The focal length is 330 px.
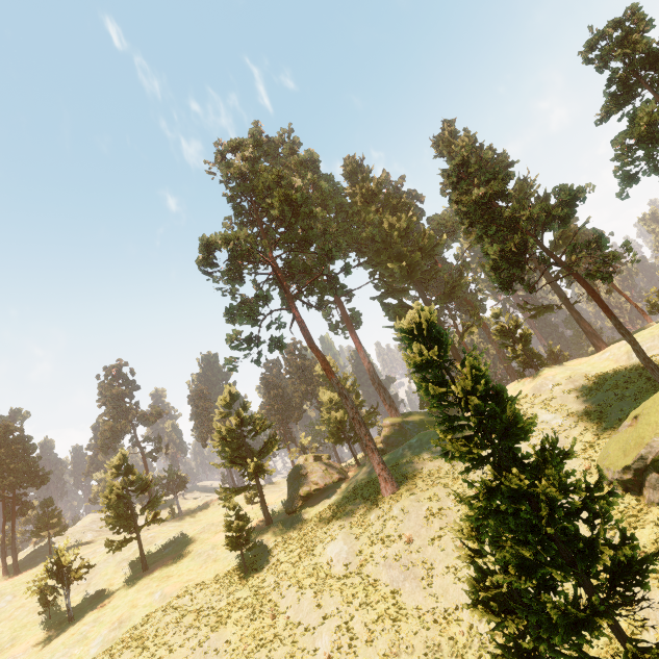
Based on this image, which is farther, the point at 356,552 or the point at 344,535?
the point at 344,535

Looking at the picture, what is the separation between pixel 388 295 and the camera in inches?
2236

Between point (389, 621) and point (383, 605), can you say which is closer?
point (389, 621)

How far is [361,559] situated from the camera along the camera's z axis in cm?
2545

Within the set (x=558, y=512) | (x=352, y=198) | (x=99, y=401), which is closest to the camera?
(x=558, y=512)

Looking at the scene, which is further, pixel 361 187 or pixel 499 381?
pixel 499 381

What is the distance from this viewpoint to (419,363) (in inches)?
505

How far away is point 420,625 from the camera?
19.5m

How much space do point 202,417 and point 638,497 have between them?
7166 centimetres

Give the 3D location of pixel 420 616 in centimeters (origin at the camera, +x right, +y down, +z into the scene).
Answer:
(548, 1737, 2012)

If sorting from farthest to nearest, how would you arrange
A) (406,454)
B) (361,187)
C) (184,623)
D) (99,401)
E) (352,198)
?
(99,401), (352,198), (361,187), (406,454), (184,623)

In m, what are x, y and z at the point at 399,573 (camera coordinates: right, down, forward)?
(4.82, 16.82, 23.00)

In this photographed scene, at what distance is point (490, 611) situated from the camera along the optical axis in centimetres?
1252

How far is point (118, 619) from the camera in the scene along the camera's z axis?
2909 centimetres

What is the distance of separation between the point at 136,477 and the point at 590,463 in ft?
148

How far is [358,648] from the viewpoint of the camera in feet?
64.4

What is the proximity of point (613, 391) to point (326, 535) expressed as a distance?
2706 cm

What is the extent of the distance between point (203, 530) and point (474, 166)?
5195cm

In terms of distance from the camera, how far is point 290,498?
127ft

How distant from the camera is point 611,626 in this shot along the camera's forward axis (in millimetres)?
10064

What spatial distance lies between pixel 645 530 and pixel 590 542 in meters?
11.0

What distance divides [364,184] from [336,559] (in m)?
54.5

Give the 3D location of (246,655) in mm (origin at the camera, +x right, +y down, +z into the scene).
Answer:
(-5313, 20740, 21157)
